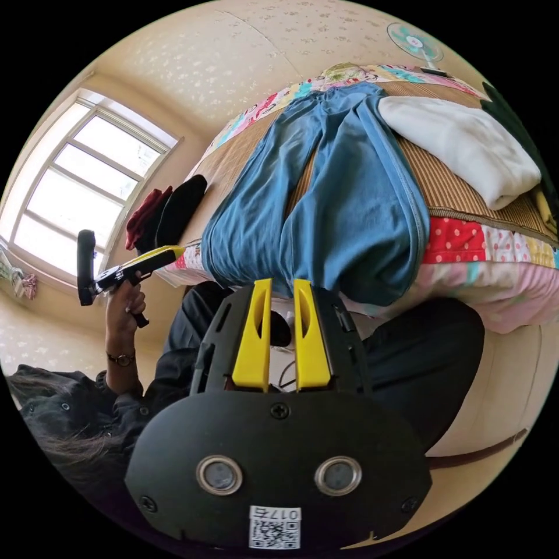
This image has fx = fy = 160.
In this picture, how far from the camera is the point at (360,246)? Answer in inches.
The depth is 5.7 in.

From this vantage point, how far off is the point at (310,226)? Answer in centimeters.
About 17.6 cm.

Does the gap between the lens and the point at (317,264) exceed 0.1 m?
yes

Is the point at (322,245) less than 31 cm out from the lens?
yes

